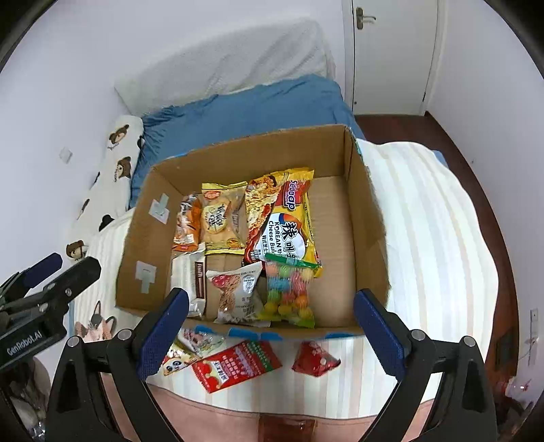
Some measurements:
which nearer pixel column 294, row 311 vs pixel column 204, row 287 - pixel column 294, row 311
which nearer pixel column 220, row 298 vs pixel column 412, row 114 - pixel column 220, row 298
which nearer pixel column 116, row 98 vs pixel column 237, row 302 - pixel column 237, row 302
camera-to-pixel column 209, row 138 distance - 39.6 inches
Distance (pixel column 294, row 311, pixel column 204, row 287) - 5.6 inches
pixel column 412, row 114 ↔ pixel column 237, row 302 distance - 87.0 inches
